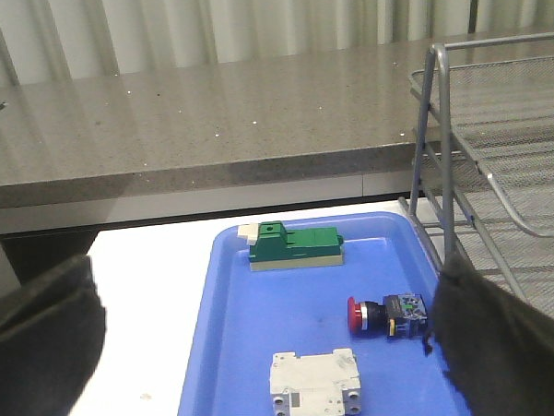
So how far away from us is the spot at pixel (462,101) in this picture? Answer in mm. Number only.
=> 579
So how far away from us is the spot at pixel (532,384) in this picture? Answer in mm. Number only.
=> 71
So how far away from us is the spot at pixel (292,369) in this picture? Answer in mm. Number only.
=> 405
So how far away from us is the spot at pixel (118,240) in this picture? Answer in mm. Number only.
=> 686
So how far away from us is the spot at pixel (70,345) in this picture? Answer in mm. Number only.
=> 84
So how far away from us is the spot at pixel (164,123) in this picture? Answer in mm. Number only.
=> 832
